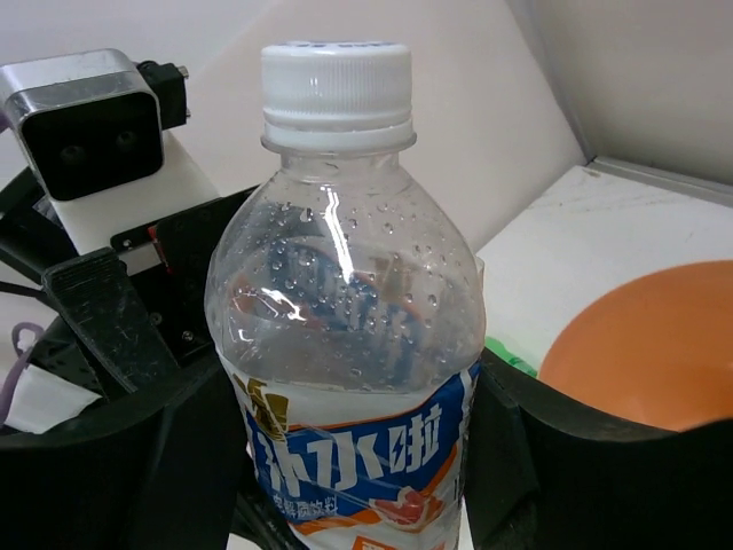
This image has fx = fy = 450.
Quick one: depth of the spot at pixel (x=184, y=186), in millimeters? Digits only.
182

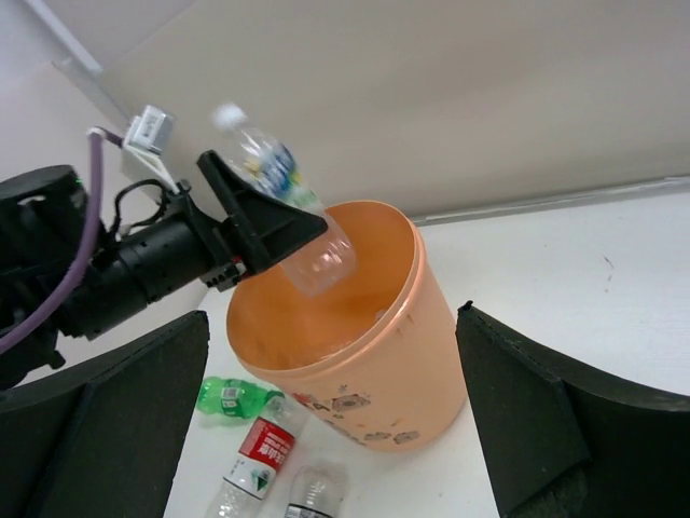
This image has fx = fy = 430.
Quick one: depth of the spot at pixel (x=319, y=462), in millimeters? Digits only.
579

